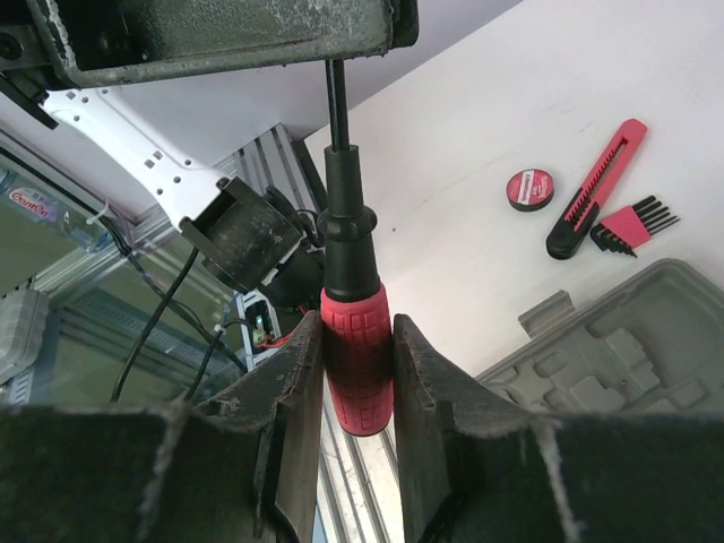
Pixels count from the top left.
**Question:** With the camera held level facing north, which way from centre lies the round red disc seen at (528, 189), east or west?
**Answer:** East

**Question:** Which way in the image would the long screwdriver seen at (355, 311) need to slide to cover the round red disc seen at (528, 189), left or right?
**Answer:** Right

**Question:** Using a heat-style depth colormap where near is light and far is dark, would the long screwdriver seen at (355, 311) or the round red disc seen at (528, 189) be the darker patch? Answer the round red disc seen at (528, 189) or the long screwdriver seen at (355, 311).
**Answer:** The round red disc

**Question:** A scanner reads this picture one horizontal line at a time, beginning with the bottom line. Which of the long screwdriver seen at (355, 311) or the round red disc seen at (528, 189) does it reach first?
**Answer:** The long screwdriver

